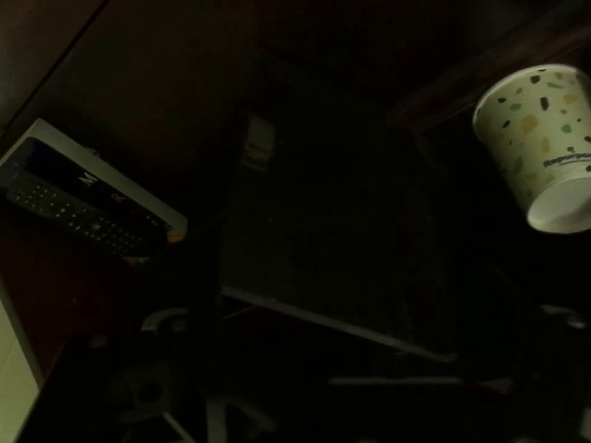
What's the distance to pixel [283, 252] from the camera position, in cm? 25.0 centimeters
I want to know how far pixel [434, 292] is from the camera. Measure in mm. 295 millimeters
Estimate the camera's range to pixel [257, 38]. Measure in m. 0.364 meters
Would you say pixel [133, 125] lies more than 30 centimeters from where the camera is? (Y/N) Y
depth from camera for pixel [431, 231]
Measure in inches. 13.2 inches
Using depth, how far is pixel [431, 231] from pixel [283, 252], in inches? 5.4 inches
